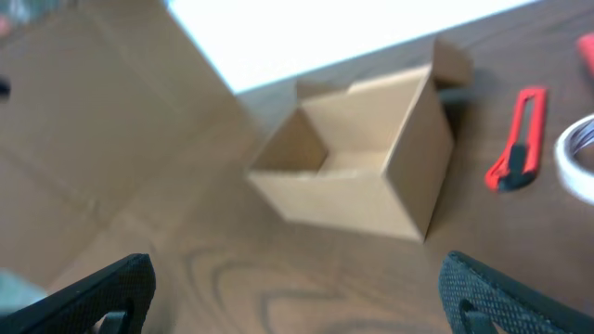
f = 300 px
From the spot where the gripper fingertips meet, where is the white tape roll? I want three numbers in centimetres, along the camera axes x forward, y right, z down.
[15.7, 23.9, -5.8]
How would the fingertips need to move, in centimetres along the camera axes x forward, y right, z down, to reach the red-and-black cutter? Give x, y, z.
[17.6, 19.9, -2.9]
